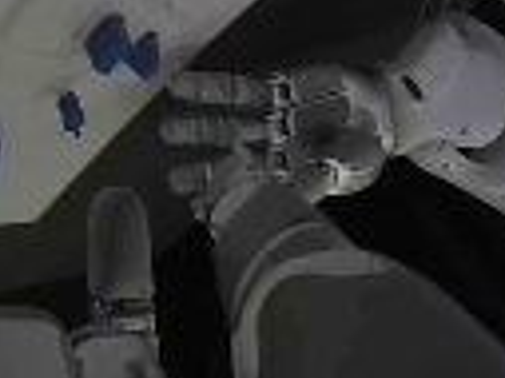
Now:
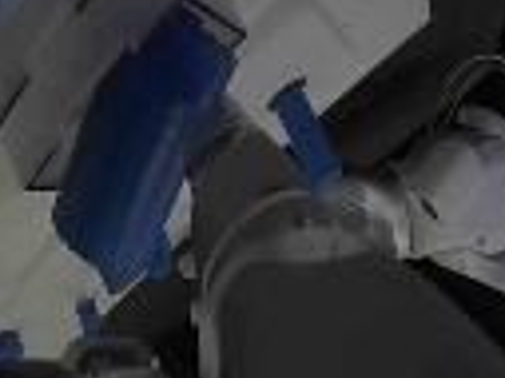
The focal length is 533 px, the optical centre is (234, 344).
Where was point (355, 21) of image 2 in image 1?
out of view
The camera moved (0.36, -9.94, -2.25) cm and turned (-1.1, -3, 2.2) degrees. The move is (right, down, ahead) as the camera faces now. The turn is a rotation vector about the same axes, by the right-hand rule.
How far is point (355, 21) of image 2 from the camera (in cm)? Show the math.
Same point in image 1: out of view, so can't triangulate
Estimated depth ≈ 23.8 cm
